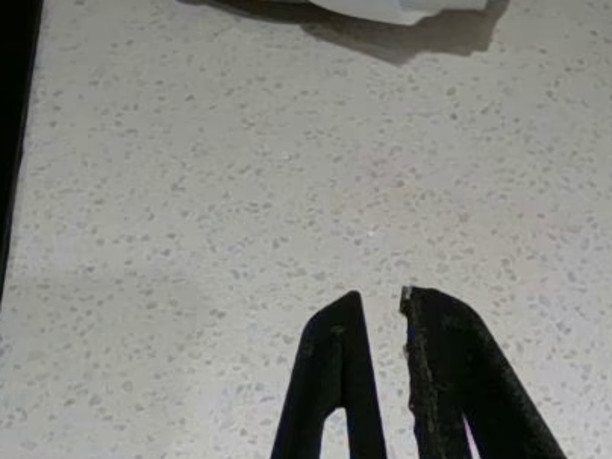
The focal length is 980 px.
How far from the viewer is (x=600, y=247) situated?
36.9cm

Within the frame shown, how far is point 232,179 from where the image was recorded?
0.395 meters

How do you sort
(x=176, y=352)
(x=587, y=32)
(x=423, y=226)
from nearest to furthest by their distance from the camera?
(x=176, y=352) < (x=423, y=226) < (x=587, y=32)

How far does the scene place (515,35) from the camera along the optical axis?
1.452 ft

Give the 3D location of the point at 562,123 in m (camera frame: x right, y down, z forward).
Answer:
(0.105, -0.043, 0.409)

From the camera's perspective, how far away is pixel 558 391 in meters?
0.330

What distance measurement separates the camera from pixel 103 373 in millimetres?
340

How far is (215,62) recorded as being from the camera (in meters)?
0.438

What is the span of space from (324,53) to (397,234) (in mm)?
105

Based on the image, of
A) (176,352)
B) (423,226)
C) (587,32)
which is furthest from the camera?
(587,32)

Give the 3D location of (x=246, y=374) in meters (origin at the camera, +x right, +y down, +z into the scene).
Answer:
(-0.021, 0.051, 0.338)

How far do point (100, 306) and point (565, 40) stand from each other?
9.20 inches

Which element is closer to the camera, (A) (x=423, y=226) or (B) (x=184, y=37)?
(A) (x=423, y=226)

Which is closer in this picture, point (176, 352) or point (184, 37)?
point (176, 352)

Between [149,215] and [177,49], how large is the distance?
0.309 ft

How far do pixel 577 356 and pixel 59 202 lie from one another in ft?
0.675

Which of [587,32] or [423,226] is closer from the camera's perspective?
[423,226]

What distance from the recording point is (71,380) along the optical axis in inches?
13.34

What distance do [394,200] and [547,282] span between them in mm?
68

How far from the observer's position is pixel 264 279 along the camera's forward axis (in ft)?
1.194

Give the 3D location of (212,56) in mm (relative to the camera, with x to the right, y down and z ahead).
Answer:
(-41, -74, 440)

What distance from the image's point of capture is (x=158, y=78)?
0.433 meters

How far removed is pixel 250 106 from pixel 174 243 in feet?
0.249
